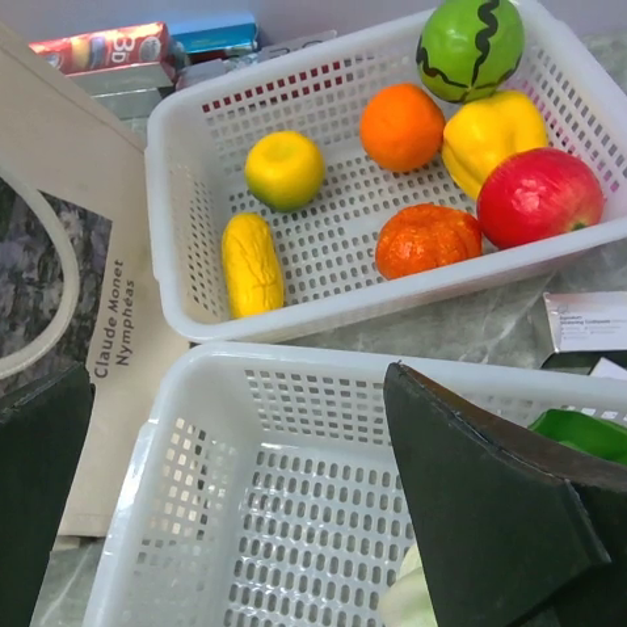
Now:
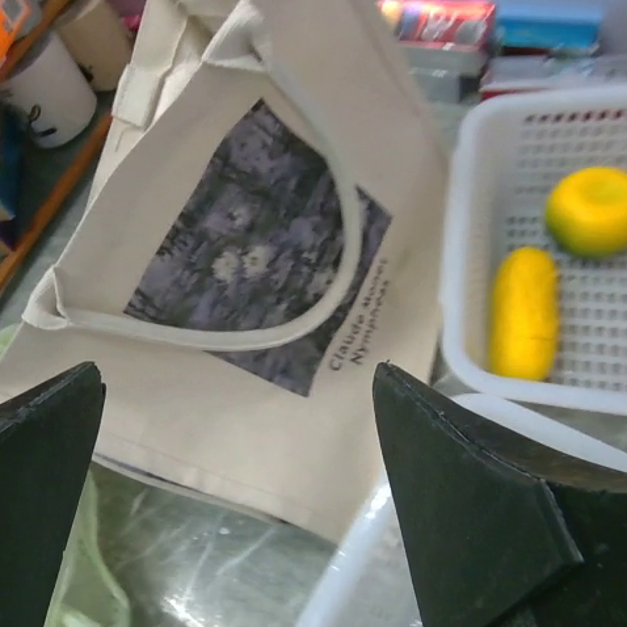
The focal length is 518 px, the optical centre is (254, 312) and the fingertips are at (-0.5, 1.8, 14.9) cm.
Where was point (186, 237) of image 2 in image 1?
out of view
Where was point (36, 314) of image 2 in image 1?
out of view
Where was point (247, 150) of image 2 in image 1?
out of view
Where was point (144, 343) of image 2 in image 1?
out of view
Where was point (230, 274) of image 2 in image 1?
out of view
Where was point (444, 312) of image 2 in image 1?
[159, 287]
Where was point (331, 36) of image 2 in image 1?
out of view
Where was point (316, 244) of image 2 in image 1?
[34, 262]
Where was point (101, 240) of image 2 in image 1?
out of view
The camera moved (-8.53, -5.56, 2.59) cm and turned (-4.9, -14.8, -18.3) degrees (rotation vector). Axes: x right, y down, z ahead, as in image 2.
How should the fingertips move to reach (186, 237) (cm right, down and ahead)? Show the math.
Match in image 1: out of view, so can't triangulate
Estimated depth ~ 33.8 cm
Right of the camera = (x - centre x) * depth / focal length = (186 - 254) * 33.8 / 518 = -4.4 cm
Down from the camera = (y - centre y) * depth / focal length = (237 - 312) * 33.8 / 518 = -4.9 cm
Offset = (right, down, depth) - fingertips = (-4.4, -4.9, 33.8) - (-0.5, 1.8, 14.9) = (-3.9, -6.7, 18.9) cm
Between the fingers? no
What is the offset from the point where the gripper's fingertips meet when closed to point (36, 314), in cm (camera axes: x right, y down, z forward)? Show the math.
Match in image 1: out of view, so can't triangulate
Estimated depth ~ 30.4 cm
Right of the camera = (x - centre x) * depth / focal length = (36 - 254) * 30.4 / 518 = -12.8 cm
Down from the camera = (y - centre y) * depth / focal length = (314 - 312) * 30.4 / 518 = 0.1 cm
Offset = (right, down, depth) - fingertips = (-12.8, 0.1, 30.4) - (-0.5, 1.8, 14.9) = (-12.3, -1.7, 15.5) cm
Between the fingers? no
